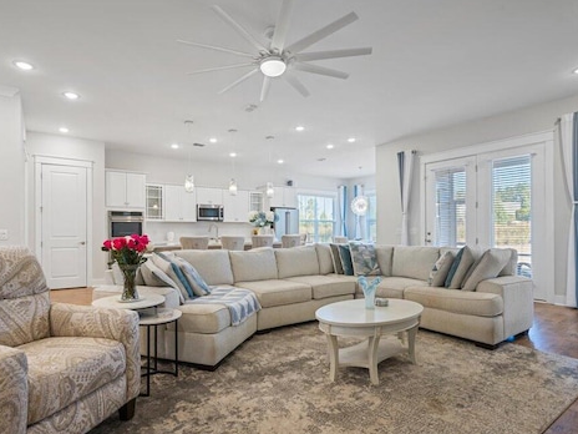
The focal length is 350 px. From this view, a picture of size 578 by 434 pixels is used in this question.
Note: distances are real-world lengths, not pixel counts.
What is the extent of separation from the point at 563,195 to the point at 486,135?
1444 mm

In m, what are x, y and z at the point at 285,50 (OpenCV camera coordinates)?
(-0.04, -1.31, 2.80)

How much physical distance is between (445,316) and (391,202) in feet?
12.8

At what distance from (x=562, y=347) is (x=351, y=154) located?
575cm

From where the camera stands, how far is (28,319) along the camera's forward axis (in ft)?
6.23

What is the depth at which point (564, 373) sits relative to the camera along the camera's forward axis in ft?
9.19

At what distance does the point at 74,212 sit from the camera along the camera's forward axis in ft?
20.6

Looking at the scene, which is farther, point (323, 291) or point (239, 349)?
point (323, 291)

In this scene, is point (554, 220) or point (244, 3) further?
point (554, 220)

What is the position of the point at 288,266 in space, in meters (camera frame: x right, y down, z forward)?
(-0.03, 0.68, 4.76)

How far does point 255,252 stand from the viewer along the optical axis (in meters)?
4.60

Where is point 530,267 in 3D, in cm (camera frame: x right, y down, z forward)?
(359, 77, 548)

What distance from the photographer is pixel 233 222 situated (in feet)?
29.8

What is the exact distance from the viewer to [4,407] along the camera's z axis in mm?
1191

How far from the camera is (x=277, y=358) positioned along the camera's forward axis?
300cm

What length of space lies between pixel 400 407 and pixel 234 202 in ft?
23.6

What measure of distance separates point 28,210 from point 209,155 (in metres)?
3.77

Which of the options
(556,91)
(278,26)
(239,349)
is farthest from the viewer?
(556,91)

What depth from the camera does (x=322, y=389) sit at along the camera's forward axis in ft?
7.96

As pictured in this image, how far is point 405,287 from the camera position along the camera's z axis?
408 cm

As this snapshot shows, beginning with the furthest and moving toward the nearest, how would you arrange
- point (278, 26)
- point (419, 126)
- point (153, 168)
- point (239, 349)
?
point (153, 168) → point (419, 126) → point (239, 349) → point (278, 26)

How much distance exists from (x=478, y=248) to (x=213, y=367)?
304 centimetres

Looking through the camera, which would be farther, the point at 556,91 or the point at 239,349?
the point at 556,91
